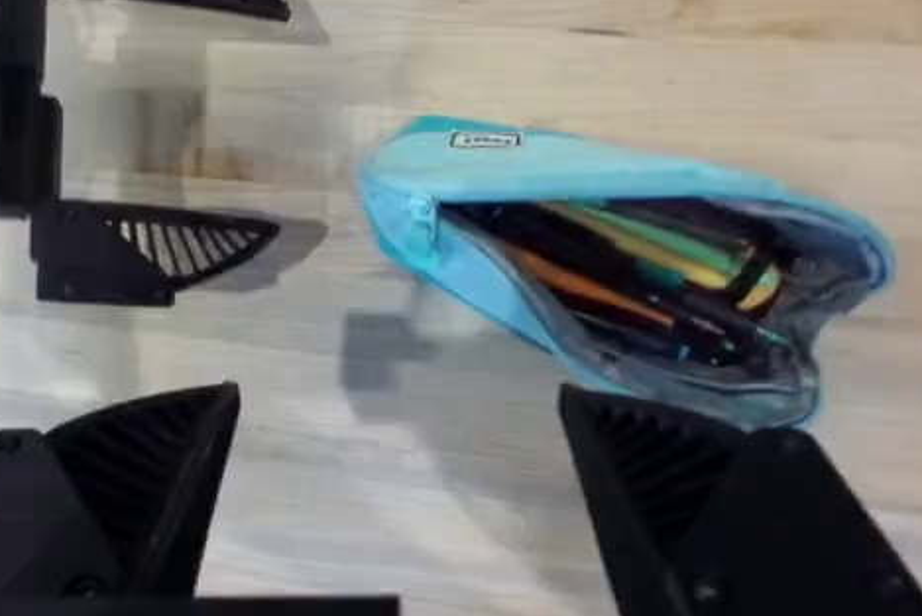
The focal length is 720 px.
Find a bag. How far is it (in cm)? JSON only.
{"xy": [614, 266], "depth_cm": 34.0}
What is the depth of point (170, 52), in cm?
40.3
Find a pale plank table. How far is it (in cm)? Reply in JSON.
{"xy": [339, 463], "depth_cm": 40.9}
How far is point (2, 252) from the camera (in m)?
0.432
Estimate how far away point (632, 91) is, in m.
0.364
